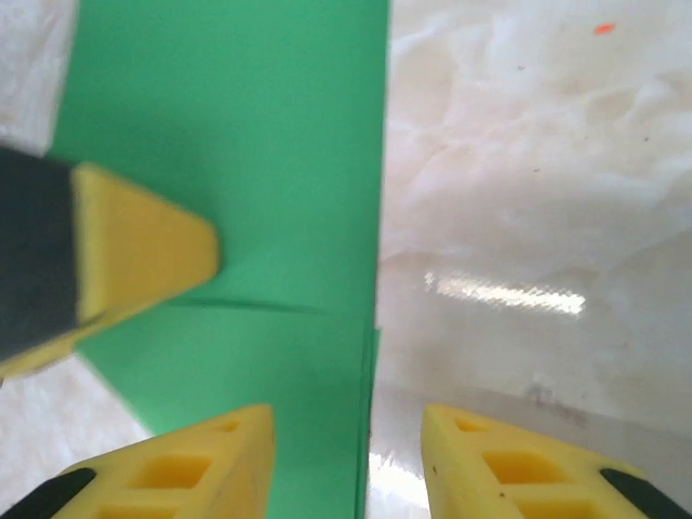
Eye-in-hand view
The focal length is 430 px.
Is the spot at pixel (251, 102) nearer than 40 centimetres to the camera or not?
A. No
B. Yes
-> B
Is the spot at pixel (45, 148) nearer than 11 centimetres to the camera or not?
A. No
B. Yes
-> A
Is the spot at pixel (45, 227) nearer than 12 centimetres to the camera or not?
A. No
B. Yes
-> B
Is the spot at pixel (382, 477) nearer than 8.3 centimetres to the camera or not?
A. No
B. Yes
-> A
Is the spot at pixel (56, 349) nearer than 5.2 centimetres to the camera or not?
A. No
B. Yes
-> A
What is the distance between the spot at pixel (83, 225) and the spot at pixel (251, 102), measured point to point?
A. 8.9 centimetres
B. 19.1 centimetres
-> A
